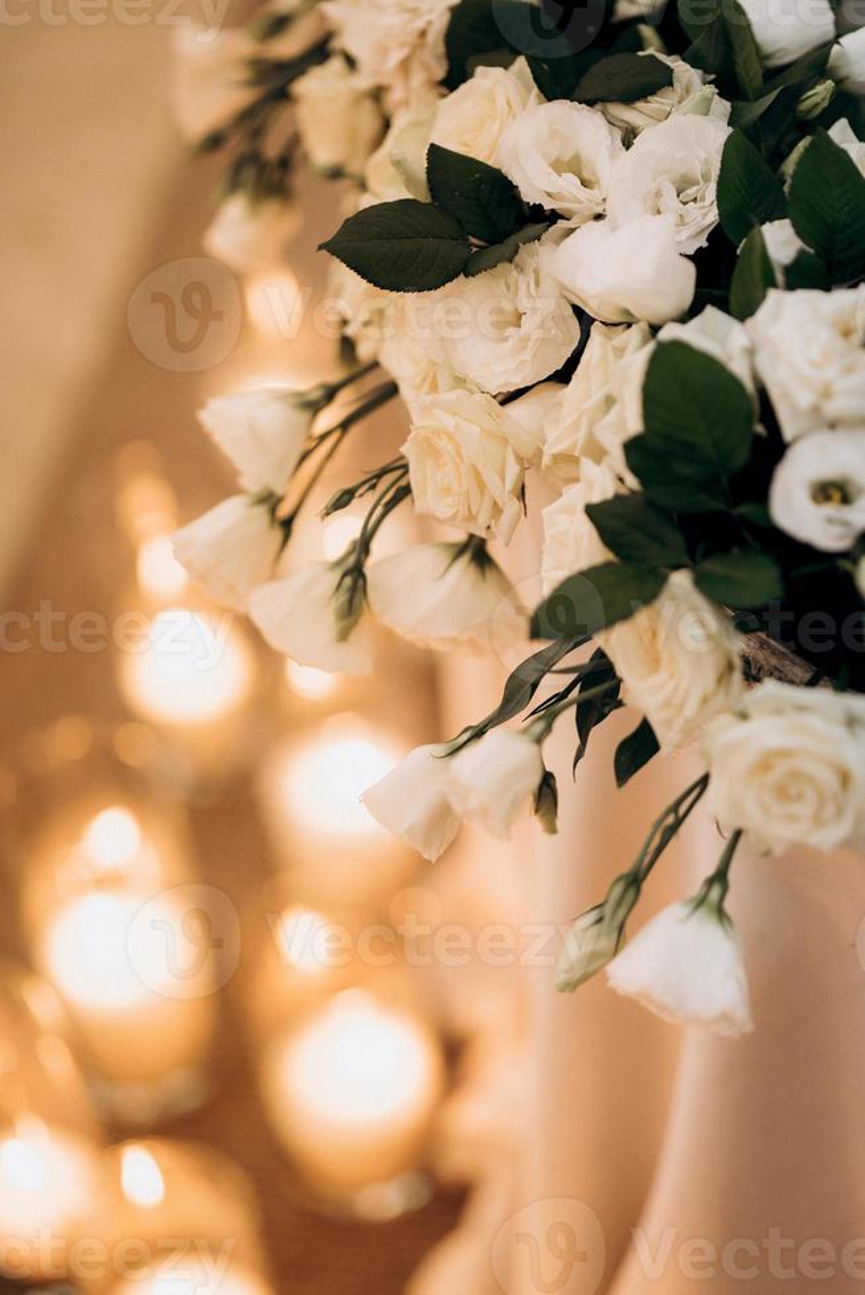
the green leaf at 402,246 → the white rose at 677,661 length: 17.9 centimeters.
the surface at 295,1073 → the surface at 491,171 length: 46.9 centimeters.
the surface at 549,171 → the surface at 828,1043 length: 33.4 centimeters.
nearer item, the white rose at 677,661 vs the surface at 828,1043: The white rose at 677,661.
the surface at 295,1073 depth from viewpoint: 84.1 centimeters.
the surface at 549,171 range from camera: 55.3 centimeters.
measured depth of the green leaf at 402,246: 57.3 centimeters.
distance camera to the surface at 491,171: 57.2 centimeters.
